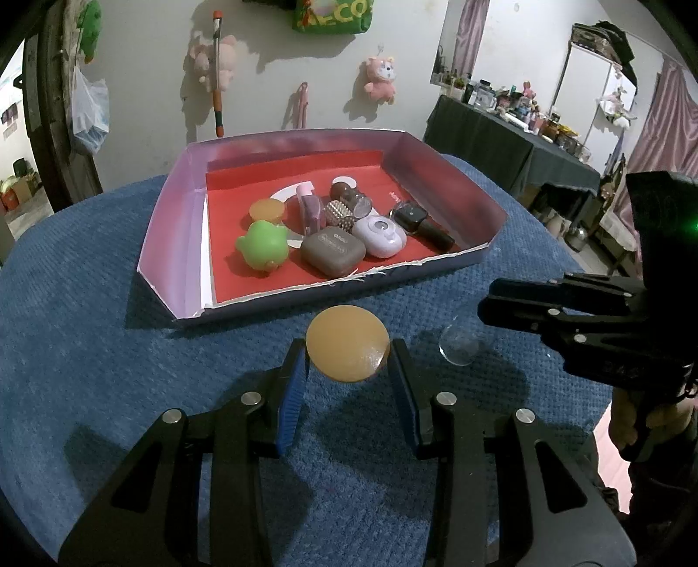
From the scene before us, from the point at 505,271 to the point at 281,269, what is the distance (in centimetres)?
24.8

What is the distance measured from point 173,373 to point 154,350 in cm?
2.7

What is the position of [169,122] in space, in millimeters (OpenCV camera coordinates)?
(-793, -693, 851)

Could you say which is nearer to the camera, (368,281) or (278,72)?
(368,281)

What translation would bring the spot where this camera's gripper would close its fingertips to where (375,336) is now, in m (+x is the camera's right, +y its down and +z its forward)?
(0.013, -0.009, -0.012)

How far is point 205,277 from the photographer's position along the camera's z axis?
0.714 ft

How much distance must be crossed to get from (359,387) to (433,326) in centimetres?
8.4

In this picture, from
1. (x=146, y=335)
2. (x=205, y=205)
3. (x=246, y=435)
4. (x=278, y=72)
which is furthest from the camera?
(x=278, y=72)

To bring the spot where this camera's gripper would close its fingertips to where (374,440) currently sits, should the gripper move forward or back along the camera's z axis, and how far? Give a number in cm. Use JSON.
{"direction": "forward", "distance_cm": 1.9}

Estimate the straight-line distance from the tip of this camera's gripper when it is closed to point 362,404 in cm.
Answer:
6.2

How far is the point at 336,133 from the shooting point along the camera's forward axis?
1.083 feet

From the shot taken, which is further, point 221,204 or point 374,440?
point 221,204

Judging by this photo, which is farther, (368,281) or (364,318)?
(368,281)

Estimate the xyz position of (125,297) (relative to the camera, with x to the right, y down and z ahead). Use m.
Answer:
(-0.207, 0.018, 0.188)

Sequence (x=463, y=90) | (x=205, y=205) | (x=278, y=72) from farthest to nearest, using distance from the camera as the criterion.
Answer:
1. (x=463, y=90)
2. (x=278, y=72)
3. (x=205, y=205)

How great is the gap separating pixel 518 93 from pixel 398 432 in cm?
188.1

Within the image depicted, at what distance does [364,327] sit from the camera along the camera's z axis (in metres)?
0.120

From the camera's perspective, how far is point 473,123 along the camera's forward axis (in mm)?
1069

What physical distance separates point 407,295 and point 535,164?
44.43 inches

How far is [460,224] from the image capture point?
30.5 cm

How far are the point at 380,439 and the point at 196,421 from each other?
0.407 feet

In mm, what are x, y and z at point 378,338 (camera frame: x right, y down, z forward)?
(14, 27, 118)

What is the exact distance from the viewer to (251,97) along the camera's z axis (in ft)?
3.074

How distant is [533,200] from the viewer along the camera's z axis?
5.625 ft

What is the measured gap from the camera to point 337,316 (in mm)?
121

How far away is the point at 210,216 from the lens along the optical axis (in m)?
0.275

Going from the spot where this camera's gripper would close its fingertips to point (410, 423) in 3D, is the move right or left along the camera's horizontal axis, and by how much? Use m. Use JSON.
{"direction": "right", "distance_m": 0.020}
